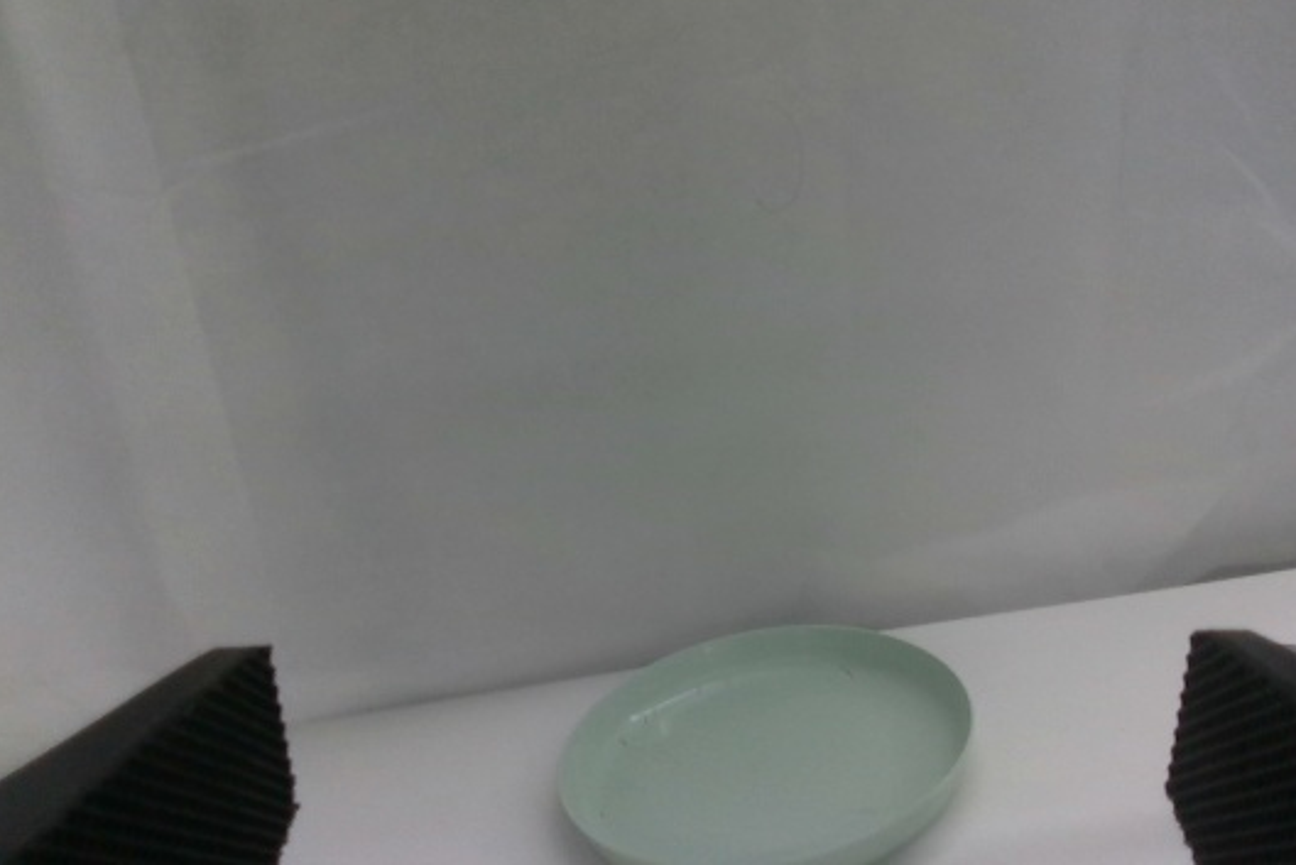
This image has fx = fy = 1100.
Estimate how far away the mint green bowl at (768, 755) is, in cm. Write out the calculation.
Actual size ≈ 18.1 cm
Edge pixels: (567, 746), (964, 746)
Size in the image = 964 - 567 = 397 px
Depth = focal length * actual size / size in the image = 1100 * 18.1 / 397 = 50.2 cm
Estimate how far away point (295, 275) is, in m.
0.567
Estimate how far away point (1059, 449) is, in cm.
61.5
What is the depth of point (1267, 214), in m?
0.588
